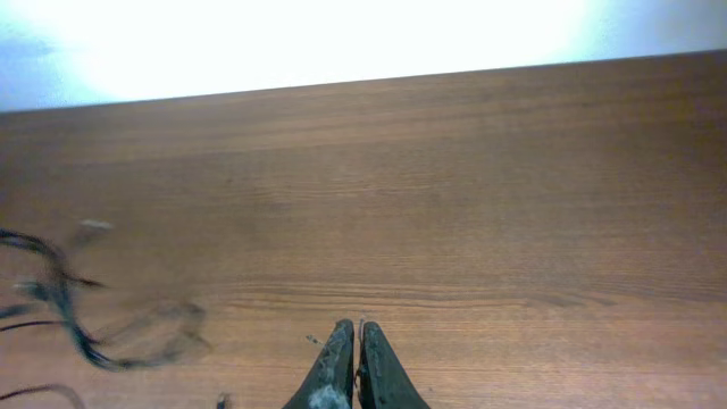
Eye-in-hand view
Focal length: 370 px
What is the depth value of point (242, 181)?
59.5 cm.
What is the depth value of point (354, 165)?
58.5 cm.
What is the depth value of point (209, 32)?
60.4 cm.
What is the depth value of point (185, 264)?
53.0 cm.
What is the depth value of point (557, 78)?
62.8 cm.
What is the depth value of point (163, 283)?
51.8 cm.
